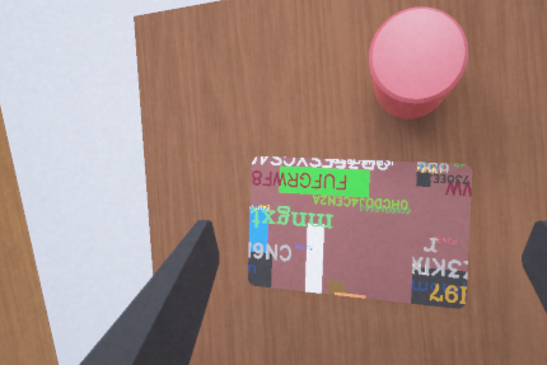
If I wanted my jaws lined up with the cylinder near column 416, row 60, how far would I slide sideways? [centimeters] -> Right by 1.3 cm.
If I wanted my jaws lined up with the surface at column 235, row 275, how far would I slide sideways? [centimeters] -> Left by 4.9 cm.
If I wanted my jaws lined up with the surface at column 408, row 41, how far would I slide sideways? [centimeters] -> Right by 1.1 cm.
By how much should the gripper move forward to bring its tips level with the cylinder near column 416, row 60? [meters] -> ~0.032 m.
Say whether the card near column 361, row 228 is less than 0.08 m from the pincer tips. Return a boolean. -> True
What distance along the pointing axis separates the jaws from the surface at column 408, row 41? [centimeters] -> ~3.5 cm.
